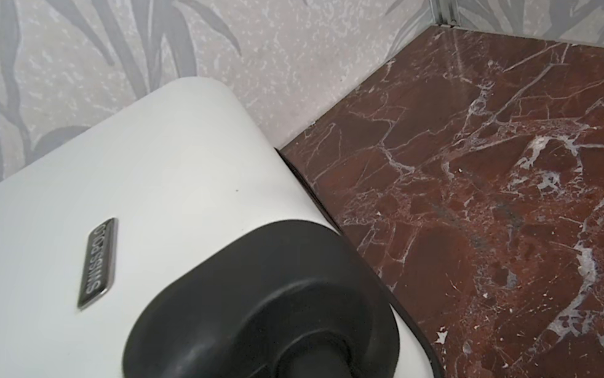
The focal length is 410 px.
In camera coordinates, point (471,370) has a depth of 29.6 cm.
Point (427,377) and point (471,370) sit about 17.5 cm from each other.
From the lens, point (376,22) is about 72.5 cm away.
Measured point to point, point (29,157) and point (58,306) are 43.2 cm apart.
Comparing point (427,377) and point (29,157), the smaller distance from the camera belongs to point (427,377).
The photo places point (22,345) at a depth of 17.6 cm.
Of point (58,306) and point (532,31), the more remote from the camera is point (532,31).
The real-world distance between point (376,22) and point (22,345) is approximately 67.9 cm.
